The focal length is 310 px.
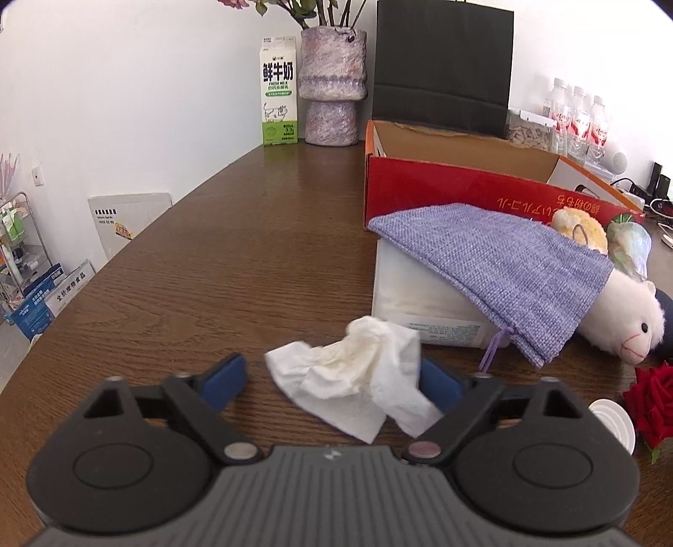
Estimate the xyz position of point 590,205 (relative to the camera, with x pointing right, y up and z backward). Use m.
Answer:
(0.253, 0.075, -0.226)

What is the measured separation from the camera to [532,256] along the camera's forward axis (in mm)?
155

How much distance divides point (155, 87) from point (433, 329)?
890 mm

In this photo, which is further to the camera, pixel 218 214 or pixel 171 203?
pixel 171 203

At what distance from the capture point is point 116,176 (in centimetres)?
79.9

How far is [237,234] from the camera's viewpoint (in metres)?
0.282

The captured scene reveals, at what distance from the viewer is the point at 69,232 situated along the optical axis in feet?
3.222

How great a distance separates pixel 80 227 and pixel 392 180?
128.7 cm

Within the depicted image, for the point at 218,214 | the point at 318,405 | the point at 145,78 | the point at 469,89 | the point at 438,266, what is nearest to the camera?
the point at 318,405

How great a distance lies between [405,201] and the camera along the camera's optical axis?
0.262 metres

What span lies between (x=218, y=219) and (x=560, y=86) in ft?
2.345

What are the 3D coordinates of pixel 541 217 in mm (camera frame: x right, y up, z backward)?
(196, 61, -246)

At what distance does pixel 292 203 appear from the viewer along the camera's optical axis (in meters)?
0.340

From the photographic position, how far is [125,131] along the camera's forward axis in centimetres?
70.2

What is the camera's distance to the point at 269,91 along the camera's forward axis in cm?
52.7

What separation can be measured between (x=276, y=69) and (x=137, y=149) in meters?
0.525

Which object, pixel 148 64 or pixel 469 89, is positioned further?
pixel 148 64

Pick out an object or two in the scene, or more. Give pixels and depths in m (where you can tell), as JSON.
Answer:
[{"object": "purple pouch", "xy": [504, 269], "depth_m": 0.154}, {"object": "cap", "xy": [614, 425]}, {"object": "desk", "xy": [218, 261], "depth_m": 0.247}, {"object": "plush", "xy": [631, 319]}, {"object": "white pack", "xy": [420, 302], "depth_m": 0.157}]
